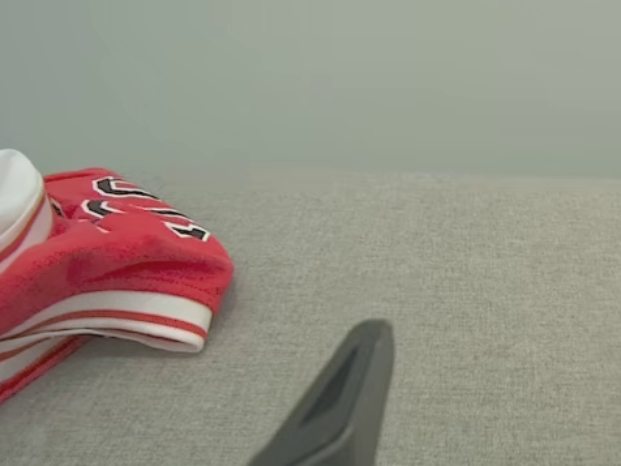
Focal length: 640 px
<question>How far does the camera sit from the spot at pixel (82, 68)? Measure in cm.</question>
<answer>Maybe 71.7 centimeters.</answer>
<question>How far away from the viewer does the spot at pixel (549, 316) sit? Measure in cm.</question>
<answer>Around 25.8 centimeters.</answer>
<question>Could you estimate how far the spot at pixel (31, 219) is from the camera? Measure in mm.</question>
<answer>Roughly 280 millimeters from the viewpoint.</answer>
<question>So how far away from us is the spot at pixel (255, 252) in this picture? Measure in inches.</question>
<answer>I'd say 12.9 inches.</answer>
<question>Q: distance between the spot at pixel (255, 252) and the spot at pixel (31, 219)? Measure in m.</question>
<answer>Estimated: 0.091 meters.</answer>
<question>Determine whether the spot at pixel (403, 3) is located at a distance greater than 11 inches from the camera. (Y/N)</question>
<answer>Y</answer>
